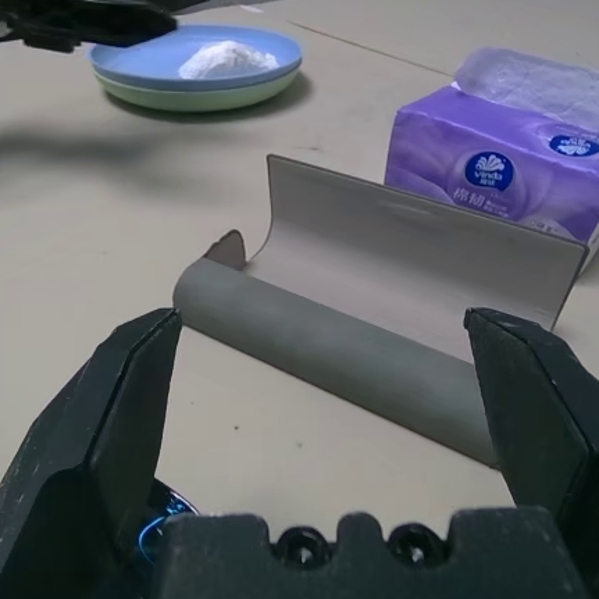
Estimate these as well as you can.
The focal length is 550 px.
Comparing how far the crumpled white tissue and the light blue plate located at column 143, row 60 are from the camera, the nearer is the crumpled white tissue.
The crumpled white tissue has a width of 30 millimeters.
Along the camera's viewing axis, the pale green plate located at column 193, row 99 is 436 millimeters out.
